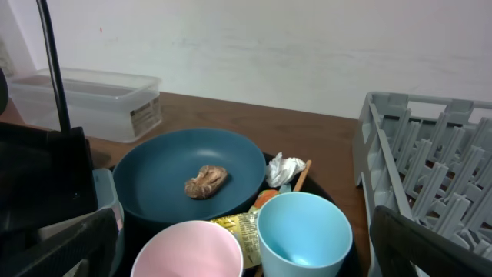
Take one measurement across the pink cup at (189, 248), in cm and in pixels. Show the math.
Actual size ~ 7.3 cm
Opposite edges: (142, 248), (240, 248)
Apparent size = 240 - 142 = 98 px
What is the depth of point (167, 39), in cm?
66.0
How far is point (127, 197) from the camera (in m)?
0.322
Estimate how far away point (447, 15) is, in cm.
44.3
